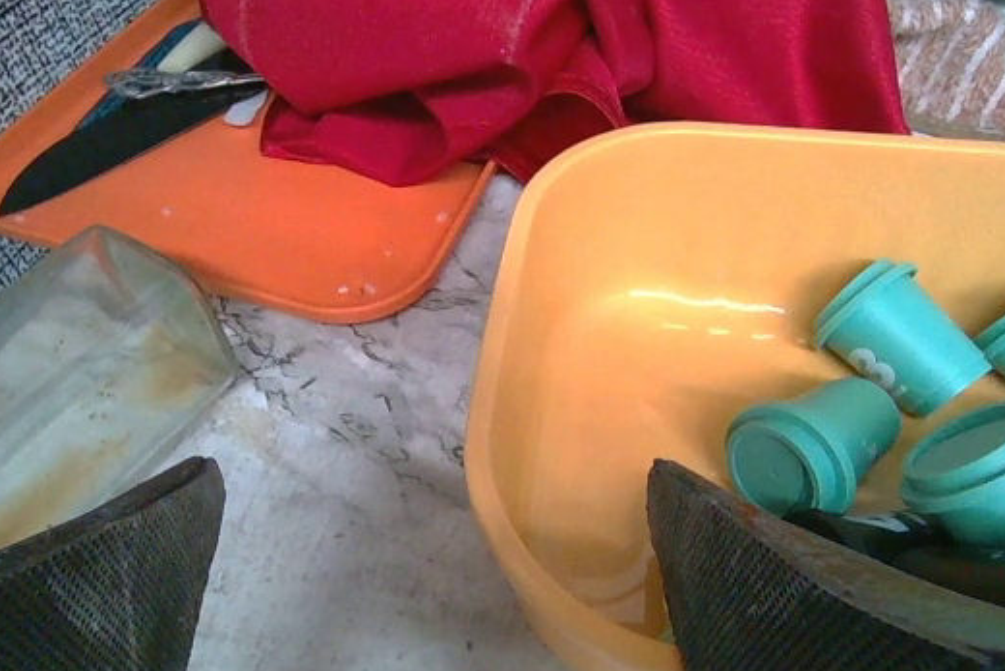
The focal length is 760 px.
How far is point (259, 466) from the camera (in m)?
0.24
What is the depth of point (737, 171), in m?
0.23
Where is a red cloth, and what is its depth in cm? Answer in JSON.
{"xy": [424, 43], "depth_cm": 25.3}
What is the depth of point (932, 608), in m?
0.08
